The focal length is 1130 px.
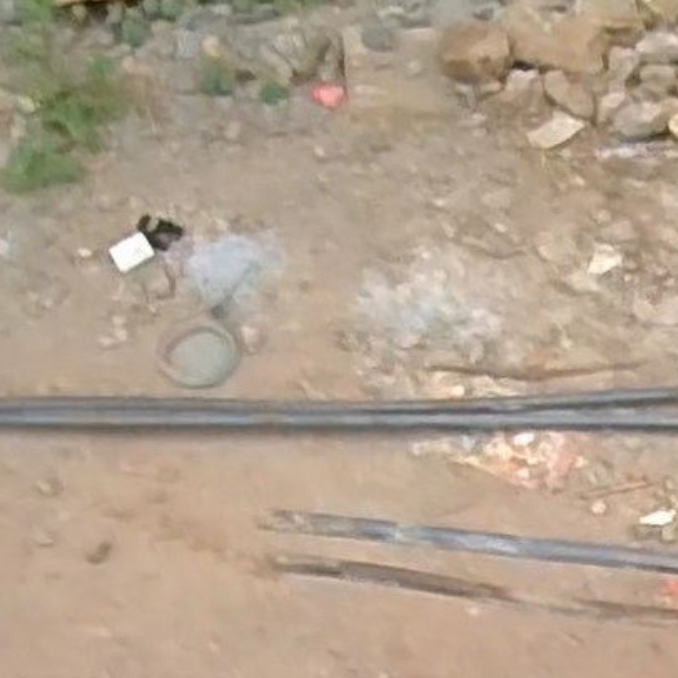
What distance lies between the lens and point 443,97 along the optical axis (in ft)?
3.262

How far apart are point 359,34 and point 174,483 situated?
47.5 cm

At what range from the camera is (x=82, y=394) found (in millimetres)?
851

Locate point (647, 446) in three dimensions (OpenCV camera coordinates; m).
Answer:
(0.216, 0.075, 0.782)

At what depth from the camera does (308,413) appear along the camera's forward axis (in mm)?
808

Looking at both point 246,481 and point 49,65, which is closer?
point 246,481

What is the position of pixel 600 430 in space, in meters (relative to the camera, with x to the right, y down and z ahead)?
(0.184, 0.064, 0.787)

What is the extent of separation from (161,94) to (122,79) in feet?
0.122

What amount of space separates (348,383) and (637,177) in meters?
0.311

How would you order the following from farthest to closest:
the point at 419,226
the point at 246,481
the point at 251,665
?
the point at 419,226
the point at 246,481
the point at 251,665

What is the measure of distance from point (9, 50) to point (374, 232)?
42.1 centimetres

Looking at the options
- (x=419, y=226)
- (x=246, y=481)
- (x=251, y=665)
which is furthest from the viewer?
(x=419, y=226)

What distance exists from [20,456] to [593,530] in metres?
0.405

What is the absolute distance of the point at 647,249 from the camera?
2.910 feet

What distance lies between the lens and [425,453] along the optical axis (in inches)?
30.89

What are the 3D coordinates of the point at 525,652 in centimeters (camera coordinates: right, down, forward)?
(11.8, 19.9, 70.3)

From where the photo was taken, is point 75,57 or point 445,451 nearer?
point 445,451

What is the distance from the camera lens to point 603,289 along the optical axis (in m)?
0.862

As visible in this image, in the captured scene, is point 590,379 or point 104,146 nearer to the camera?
point 590,379

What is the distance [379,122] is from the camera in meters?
0.983

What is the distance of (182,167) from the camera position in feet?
3.219

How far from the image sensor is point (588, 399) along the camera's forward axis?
31.62 inches

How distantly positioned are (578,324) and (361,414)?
0.179m
